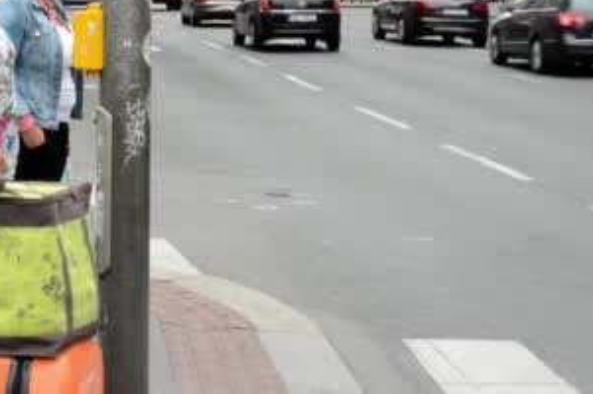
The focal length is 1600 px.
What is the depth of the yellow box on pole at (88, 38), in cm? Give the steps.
Edges: (89, 3), (90, 73)
Real span ≈ 22.9 cm
Apparent span = √((90 - 89)² + (73 - 3)²) = 70 px
Distance from the camera = focal length × real span / apparent span = 1600 × 22.9 / 70 = 523.4 cm
